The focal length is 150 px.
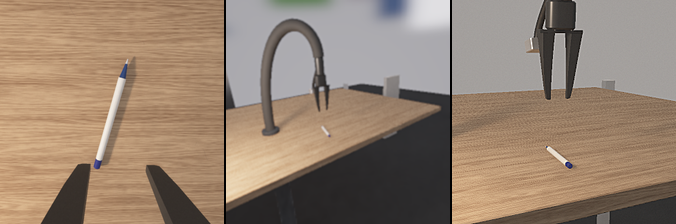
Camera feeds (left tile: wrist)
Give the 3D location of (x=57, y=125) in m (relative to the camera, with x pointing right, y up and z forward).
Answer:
(-0.073, -0.018, 0.199)

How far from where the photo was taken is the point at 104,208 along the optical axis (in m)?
0.24

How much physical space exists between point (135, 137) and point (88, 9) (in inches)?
6.38

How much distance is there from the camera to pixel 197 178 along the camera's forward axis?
231 millimetres

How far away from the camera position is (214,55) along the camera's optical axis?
18.7 cm

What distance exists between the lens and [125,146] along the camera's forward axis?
21.2 centimetres

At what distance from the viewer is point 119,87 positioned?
0.18 metres

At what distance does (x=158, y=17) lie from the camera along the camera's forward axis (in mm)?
173

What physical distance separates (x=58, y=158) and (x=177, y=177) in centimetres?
17.8

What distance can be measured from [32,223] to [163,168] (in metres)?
0.23

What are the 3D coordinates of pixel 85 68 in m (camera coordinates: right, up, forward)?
(-0.032, 0.051, 0.183)

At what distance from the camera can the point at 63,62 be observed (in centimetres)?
18.0

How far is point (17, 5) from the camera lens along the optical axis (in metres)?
0.16

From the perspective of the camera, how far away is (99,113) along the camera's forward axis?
19.8 cm

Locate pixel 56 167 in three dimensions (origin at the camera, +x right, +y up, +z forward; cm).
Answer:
(-8.1, -8.0, 21.5)
